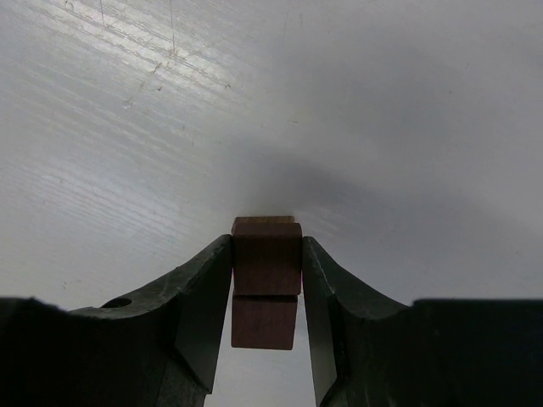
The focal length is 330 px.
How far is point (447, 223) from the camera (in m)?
0.171
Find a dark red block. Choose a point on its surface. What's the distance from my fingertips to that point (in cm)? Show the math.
Where the fingertips would meet: at (265, 243), depth ~ 14.9 cm
Dark red block: at (263, 320), depth ~ 14.8 cm
Ahead = object depth - fingertip depth = 14.8 - 14.9 = -0.1 cm
Right of the fingertips ~ -0.1 cm
Down from the fingertips ~ 3.4 cm
Distance = sqrt(ahead**2 + right**2 + down**2) = sqrt((-0.1)**2 + (-0.1)**2 + 3.4**2) = 3.4 cm
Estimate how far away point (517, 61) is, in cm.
14.5
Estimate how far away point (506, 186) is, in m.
0.165
